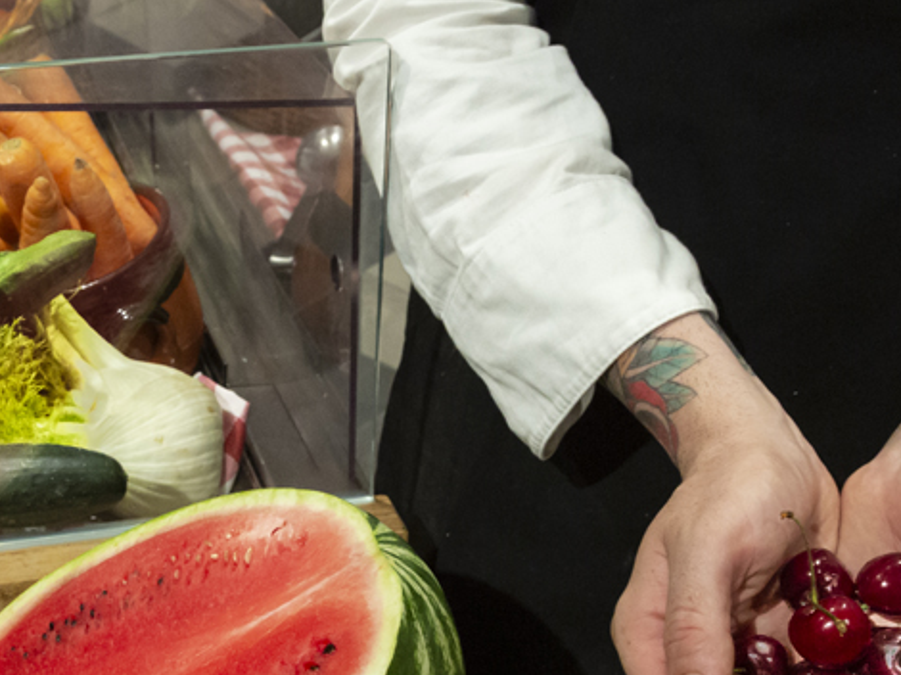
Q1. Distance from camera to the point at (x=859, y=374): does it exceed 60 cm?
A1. Yes

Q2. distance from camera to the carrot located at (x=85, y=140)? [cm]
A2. Approx. 100.7 cm

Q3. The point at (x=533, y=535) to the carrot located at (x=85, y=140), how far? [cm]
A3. Approx. 40.3 cm

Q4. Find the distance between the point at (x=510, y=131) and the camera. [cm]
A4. Approx. 94.7 cm

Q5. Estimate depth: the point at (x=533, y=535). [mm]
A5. Approx. 1094 mm

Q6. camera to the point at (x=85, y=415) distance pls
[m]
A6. Approx. 1.008 m

